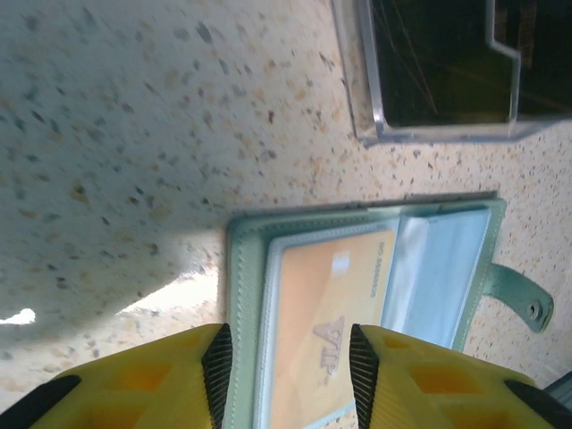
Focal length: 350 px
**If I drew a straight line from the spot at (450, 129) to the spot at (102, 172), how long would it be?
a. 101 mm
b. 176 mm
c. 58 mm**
a.

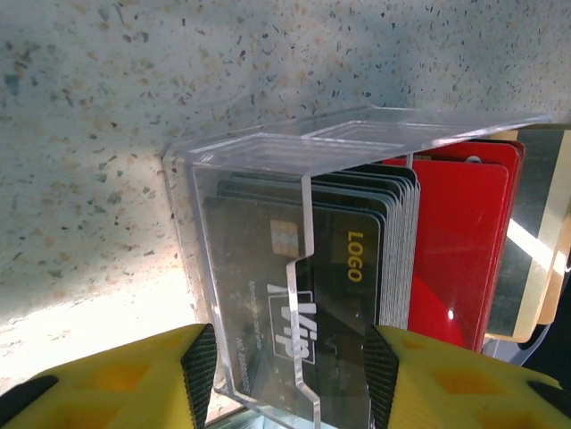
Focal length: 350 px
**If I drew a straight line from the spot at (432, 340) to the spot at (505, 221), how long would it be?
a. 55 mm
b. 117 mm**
a.

